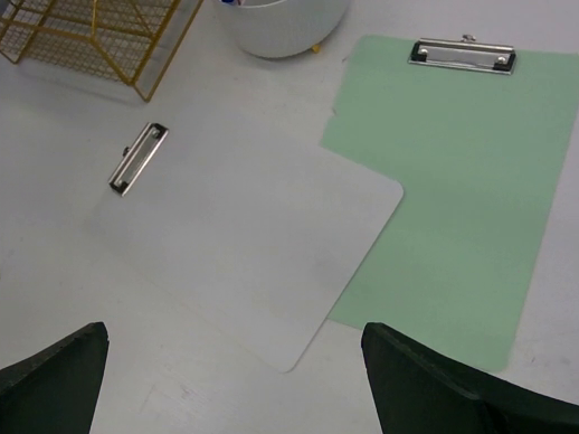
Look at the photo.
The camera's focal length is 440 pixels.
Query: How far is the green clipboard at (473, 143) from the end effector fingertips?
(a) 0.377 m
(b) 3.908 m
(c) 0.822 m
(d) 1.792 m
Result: a
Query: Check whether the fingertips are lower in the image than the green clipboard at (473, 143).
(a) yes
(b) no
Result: a
